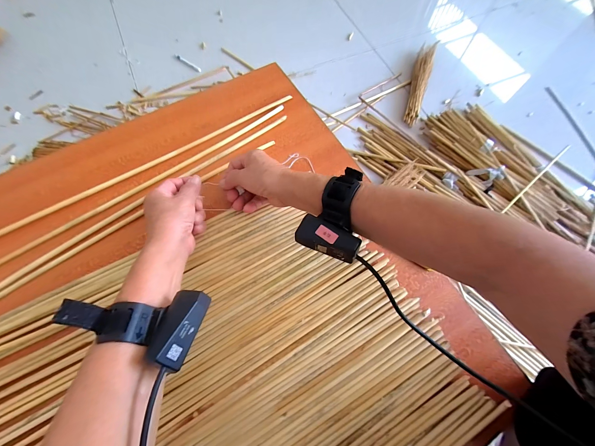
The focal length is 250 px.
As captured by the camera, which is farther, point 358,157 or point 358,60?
point 358,60

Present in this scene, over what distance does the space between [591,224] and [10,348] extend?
48.20 inches

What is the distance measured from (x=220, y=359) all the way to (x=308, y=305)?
0.440 ft

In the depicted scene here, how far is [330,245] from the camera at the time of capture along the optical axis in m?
0.276

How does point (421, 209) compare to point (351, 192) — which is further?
point (351, 192)

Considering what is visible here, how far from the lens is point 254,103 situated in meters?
0.496

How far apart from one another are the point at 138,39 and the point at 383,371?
1224mm

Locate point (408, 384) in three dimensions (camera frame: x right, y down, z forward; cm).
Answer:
(14.2, 20.6, 32.5)

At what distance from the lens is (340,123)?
0.759 metres

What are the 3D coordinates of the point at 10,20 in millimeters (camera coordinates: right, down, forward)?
(-1045, -737, 920)

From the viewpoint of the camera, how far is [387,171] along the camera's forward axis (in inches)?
27.60

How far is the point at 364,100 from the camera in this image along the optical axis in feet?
2.623

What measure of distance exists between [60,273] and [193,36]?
2.953 feet

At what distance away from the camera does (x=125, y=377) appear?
220mm

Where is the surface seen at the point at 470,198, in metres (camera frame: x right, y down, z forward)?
(0.469, -0.067, 0.690)

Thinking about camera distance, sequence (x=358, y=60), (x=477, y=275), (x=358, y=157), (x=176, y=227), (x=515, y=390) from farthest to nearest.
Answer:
(x=358, y=60), (x=358, y=157), (x=515, y=390), (x=176, y=227), (x=477, y=275)

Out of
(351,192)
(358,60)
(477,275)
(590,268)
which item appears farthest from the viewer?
(358,60)

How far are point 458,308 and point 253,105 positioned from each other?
0.492m

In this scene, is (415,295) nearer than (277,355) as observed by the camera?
No

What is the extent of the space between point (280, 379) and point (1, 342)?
37.5 centimetres

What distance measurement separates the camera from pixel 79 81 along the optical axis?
0.825 metres

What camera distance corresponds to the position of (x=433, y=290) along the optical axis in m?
0.374

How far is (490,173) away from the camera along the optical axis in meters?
0.685
